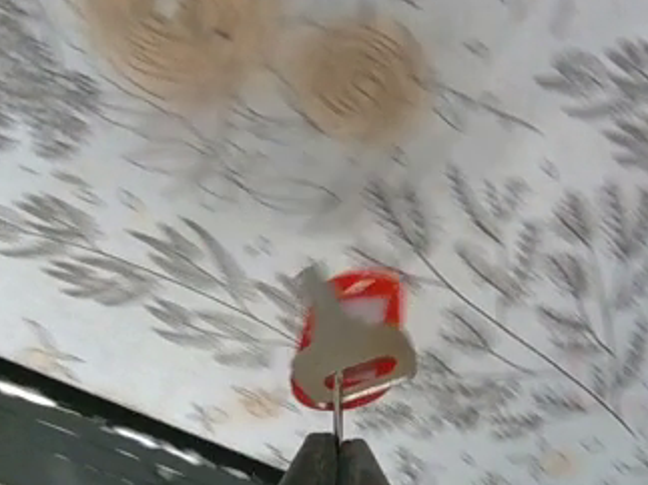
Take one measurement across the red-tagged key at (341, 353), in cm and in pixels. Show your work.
Physical span ≈ 2.6 cm
Opposite edges: (297, 349), (416, 360)
Apparent span = √((416 − 297)² + (360 − 349)²) = 120 px
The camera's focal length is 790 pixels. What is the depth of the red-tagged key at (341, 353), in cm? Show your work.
Distance from the camera = focal length × physical span / apparent span = 790 × 2.6 / 120 = 17.1 cm
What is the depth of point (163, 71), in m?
0.172
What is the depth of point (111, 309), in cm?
20.9
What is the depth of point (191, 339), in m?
0.216
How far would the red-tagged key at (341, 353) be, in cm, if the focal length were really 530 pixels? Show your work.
Distance from the camera = focal length × physical span / apparent span = 530 × 2.6 / 120 = 11.5 cm
